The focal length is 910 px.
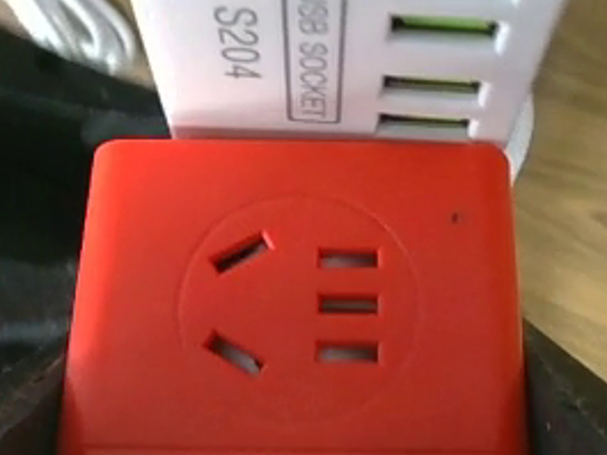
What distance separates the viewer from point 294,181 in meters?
0.118

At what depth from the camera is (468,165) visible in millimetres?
119

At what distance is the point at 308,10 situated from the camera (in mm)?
93

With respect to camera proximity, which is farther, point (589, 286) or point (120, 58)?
point (120, 58)

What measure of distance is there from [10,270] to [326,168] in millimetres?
103

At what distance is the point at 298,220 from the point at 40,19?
389 mm

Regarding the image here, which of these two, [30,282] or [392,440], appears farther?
[30,282]

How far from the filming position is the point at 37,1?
0.463m

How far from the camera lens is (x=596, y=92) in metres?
0.249

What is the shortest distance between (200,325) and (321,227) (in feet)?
0.064

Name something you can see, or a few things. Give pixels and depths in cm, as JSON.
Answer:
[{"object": "red plug", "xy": [301, 350], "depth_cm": 11.1}]

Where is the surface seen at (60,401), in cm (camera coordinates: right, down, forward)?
(-3.0, 2.2, 11.5)

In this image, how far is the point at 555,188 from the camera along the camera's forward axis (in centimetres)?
27.9

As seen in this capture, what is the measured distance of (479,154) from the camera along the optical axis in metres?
0.119

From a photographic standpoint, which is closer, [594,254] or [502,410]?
[502,410]

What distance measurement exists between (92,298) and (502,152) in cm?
5.6

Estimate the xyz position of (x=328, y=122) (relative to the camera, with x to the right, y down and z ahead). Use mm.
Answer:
(3, -14, 116)

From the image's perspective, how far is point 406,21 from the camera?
97 mm
